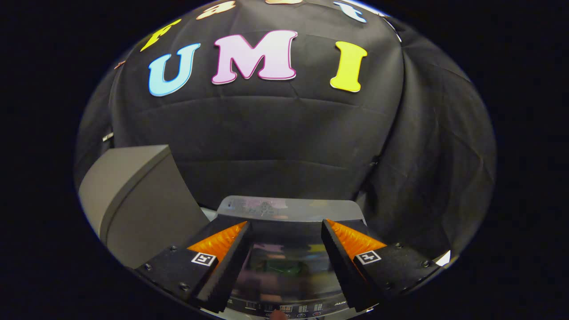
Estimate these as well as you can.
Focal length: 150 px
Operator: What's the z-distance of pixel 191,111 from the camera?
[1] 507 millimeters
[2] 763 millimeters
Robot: [1]
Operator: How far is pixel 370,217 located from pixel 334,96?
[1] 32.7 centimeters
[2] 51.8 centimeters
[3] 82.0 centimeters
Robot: [3]
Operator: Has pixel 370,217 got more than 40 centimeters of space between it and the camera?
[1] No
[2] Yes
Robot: [2]
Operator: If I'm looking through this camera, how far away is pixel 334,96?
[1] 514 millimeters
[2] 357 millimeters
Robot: [1]
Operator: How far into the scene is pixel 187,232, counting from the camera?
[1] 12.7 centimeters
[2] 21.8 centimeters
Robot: [2]
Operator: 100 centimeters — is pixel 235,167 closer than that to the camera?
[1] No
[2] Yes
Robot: [2]
